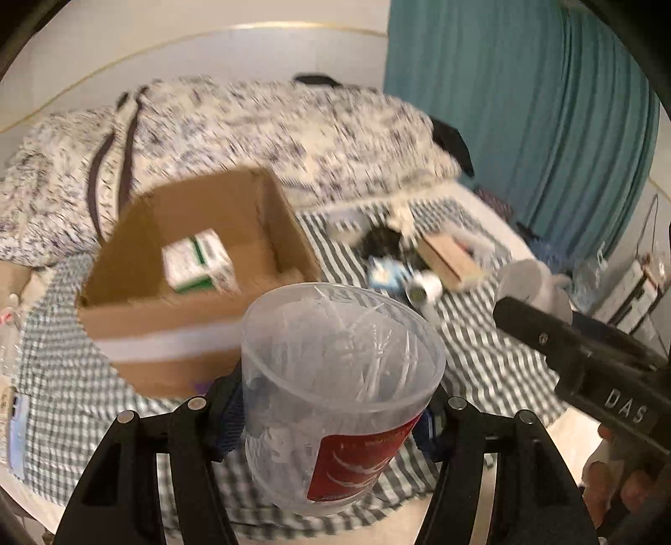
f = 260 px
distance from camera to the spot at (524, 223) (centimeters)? Estimated at 129.2 centimeters.
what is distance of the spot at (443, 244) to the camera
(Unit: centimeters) It's 38.0 centimeters away.
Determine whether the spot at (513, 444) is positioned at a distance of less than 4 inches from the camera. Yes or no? Yes
